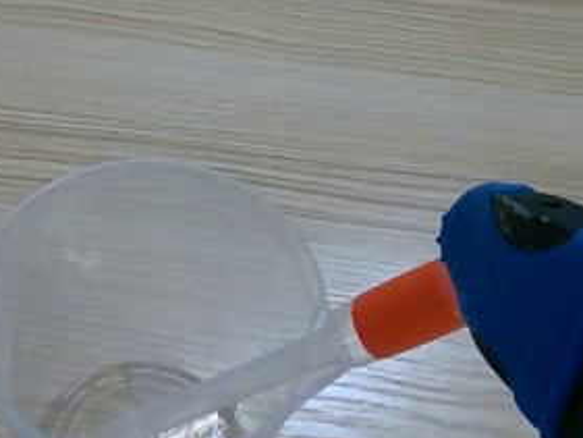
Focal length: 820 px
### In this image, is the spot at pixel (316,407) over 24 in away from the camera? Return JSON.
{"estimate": false}

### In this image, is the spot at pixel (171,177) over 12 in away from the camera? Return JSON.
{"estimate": false}

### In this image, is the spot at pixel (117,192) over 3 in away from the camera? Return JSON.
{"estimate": true}

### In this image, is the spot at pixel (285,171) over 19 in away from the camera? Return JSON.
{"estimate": false}

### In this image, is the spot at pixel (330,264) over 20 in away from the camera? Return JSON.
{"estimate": false}

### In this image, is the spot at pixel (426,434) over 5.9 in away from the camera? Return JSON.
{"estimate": true}

